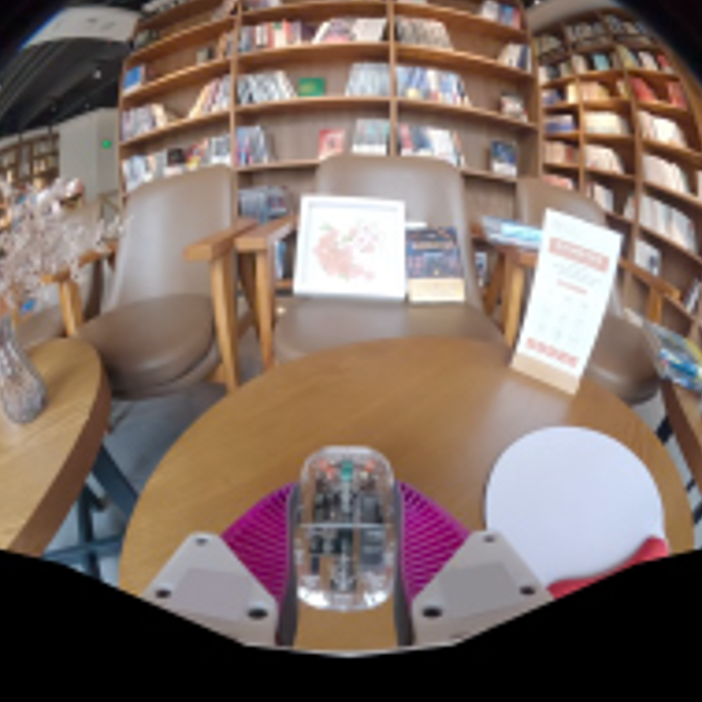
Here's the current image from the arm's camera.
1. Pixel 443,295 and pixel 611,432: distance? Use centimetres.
60.3
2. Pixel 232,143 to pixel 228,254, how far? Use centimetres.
125.6
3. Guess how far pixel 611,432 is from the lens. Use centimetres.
29.6
